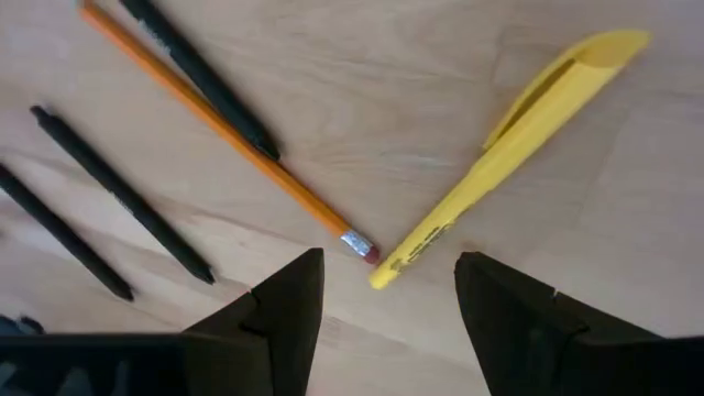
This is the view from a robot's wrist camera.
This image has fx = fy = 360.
If this photo were mirrored top-to-bottom, would the yellow marker near (575, 76) appear on the right or left of the orange pencil near (147, 58)? Answer: right
Does the right half of the photo contain less or more of the black pen near (52, 124) than the left half? Answer: less
Suppose the yellow marker near (575, 76) stays put and the orange pencil near (147, 58) gets nudged away from it. Seen from the camera, does the orange pencil near (147, 58) slide right or left? Answer: left
If the black pen near (52, 124) were pushed sideways toward the image's middle, would it go left or right? Answer: right
